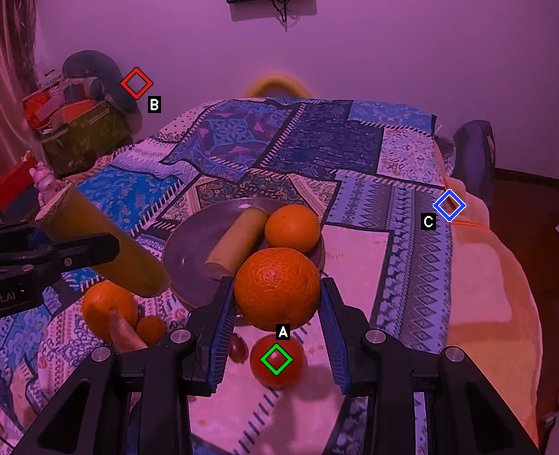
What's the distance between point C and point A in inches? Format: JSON {"estimate_in": 14.6}
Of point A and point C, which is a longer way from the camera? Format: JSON {"estimate": "point C"}
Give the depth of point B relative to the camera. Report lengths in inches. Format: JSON {"estimate_in": 51.0}
